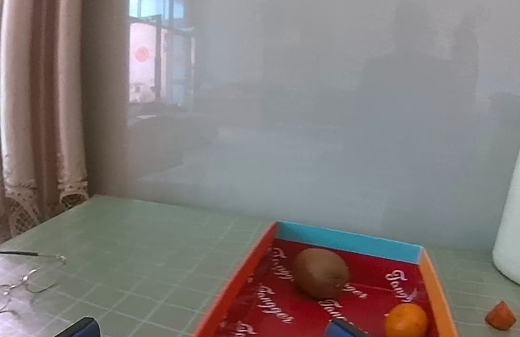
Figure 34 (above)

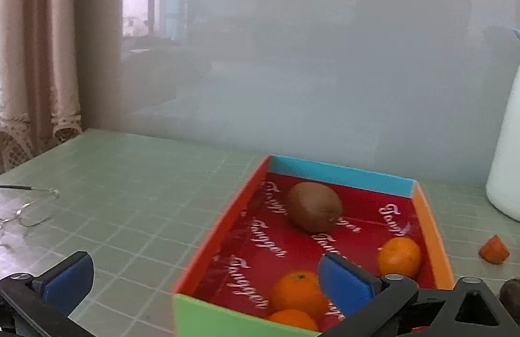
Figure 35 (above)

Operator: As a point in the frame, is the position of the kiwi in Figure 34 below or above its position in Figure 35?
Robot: Below
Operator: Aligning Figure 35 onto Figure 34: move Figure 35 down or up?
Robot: Down
